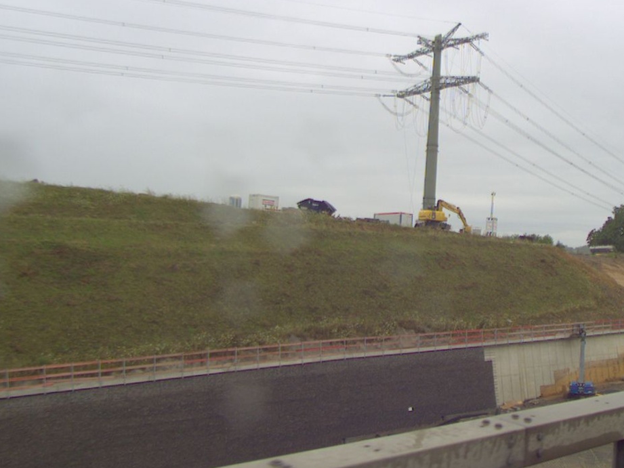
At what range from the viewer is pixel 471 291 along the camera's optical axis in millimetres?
66967

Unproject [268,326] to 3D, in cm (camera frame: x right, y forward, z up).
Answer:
(-307, 5001, -658)

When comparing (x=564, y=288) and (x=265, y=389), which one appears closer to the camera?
(x=265, y=389)

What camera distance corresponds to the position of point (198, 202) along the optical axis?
66.5m

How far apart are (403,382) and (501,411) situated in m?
10.6

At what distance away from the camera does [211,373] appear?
4229 centimetres

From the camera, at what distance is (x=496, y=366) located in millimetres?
57446

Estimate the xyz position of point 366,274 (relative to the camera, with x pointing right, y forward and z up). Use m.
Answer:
(5.11, 61.74, -3.60)

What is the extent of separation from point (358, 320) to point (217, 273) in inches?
463

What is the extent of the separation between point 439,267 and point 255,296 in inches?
927

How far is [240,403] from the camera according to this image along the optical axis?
4299cm

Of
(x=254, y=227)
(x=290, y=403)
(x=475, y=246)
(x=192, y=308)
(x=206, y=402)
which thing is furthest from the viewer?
(x=475, y=246)

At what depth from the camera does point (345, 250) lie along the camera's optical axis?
6406 centimetres

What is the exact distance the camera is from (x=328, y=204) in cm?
7535

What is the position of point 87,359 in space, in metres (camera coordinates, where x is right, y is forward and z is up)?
(-13.23, 41.19, -7.24)

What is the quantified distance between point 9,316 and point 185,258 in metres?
14.6

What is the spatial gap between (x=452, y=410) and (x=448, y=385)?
199 cm

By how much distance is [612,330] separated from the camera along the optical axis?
68.5 m

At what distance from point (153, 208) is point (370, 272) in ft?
66.9

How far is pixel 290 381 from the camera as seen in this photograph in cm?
4520

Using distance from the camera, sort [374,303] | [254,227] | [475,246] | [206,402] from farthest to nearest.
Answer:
[475,246], [254,227], [374,303], [206,402]

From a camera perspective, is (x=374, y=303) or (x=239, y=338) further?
(x=374, y=303)

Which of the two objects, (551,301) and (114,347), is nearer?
(114,347)
